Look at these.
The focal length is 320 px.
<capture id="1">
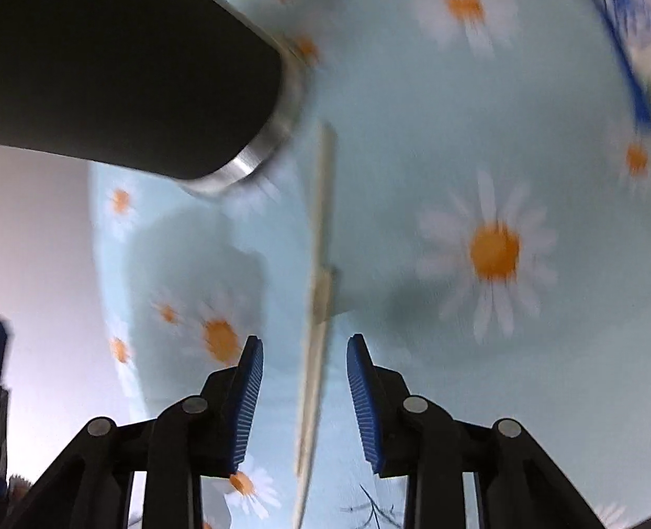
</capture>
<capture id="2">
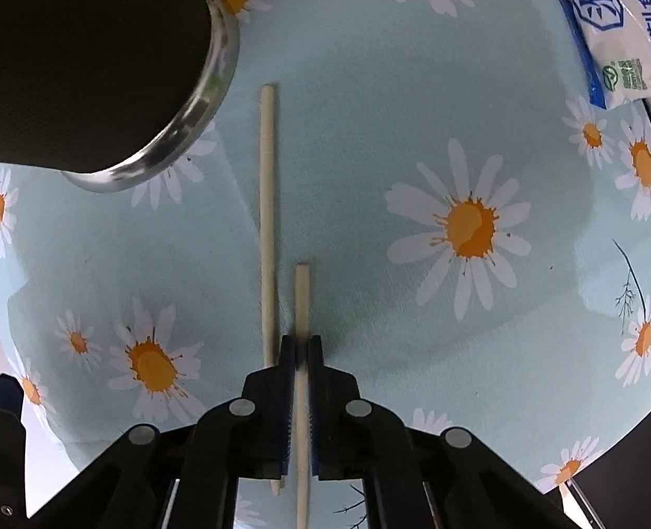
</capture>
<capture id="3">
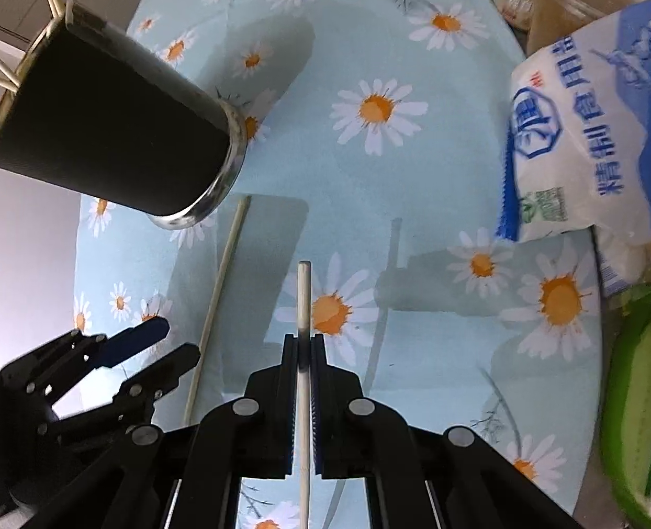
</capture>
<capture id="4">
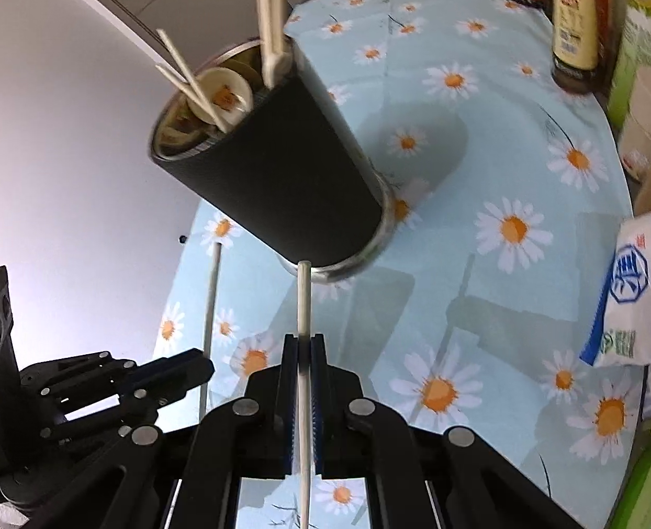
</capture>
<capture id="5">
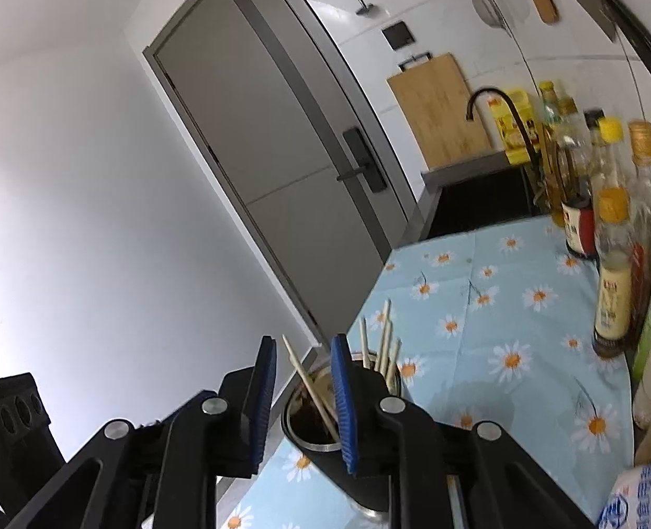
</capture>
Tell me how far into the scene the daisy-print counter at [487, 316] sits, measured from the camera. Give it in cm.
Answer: 45.1
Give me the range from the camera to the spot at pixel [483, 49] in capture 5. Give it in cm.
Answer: 78.0
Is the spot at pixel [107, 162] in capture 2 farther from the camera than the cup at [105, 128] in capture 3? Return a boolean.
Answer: False
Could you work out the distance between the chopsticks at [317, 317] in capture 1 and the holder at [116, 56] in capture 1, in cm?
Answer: 15.0
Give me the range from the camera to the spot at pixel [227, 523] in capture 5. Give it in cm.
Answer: 31.3
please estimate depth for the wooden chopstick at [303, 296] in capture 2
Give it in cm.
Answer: 12.6
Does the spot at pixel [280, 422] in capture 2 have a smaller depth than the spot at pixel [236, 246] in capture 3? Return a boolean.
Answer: True
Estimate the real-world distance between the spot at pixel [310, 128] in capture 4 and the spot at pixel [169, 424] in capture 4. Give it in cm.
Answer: 31.5
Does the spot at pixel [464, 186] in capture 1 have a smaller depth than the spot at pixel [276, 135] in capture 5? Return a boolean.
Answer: True
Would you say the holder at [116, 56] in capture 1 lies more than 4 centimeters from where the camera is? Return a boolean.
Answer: True
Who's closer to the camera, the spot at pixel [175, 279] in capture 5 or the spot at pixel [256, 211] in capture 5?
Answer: spot at pixel [175, 279] in capture 5
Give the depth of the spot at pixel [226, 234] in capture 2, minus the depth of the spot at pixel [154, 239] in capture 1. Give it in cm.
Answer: -9.4
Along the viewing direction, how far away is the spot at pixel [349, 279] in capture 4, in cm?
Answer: 26.0
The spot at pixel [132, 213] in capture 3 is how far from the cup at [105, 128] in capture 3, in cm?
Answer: 15.0
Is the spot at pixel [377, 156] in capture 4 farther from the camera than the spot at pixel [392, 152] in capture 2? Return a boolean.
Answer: True
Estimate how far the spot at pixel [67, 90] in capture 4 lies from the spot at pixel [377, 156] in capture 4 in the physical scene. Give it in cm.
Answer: 142.9
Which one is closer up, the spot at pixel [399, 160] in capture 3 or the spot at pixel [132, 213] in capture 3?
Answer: spot at pixel [399, 160] in capture 3
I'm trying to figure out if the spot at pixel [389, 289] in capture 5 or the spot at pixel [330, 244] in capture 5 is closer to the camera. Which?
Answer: spot at pixel [389, 289] in capture 5
